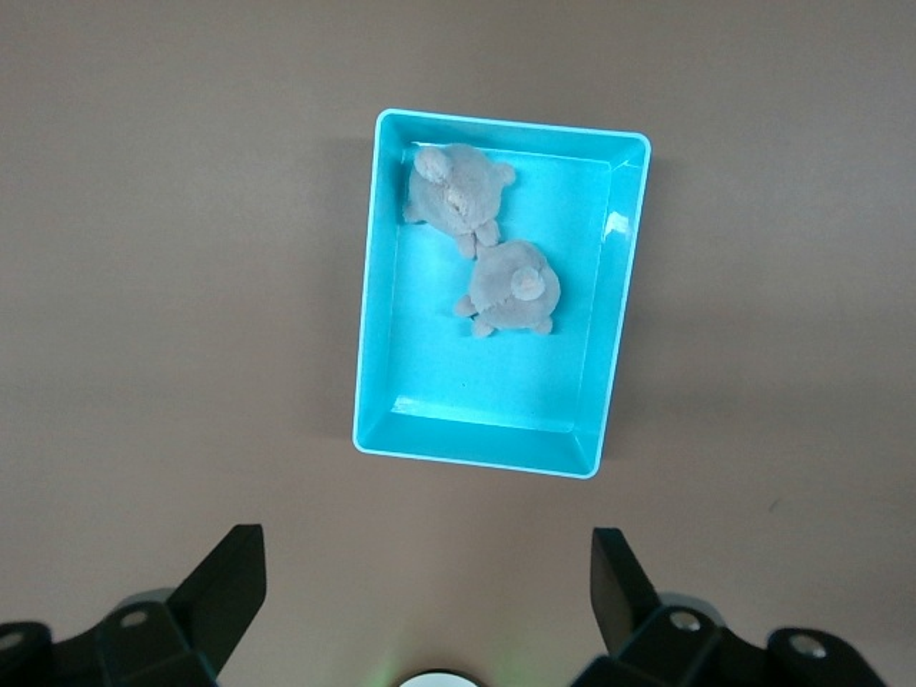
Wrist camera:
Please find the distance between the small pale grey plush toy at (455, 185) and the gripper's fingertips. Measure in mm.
414 mm
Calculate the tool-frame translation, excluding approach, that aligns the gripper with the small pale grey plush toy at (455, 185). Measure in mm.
right: 3 mm; up: 184 mm
